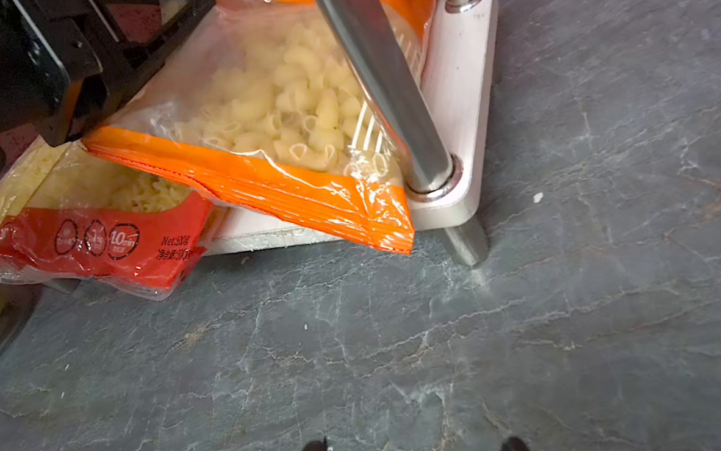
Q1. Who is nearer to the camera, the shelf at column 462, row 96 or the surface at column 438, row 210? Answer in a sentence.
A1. The nearer to the camera, of the shelf at column 462, row 96 and the surface at column 438, row 210, is the surface at column 438, row 210.

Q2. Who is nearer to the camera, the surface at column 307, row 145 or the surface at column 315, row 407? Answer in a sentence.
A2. The nearer to the camera, of the surface at column 307, row 145 and the surface at column 315, row 407, is the surface at column 307, row 145.

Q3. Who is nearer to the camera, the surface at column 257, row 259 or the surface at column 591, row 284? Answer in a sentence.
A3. The nearer to the camera, of the surface at column 257, row 259 and the surface at column 591, row 284, is the surface at column 591, row 284.

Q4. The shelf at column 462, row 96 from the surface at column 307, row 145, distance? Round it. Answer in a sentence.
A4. Taking depth into account, the shelf at column 462, row 96 and the surface at column 307, row 145 are 9 centimeters apart.

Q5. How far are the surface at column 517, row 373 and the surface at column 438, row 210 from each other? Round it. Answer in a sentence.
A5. A straight line from the surface at column 517, row 373 to the surface at column 438, row 210 would be 8 centimeters long.

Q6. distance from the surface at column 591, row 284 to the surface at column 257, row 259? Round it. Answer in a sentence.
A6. Between the surface at column 591, row 284 and the surface at column 257, row 259, the distance is 25 centimeters.

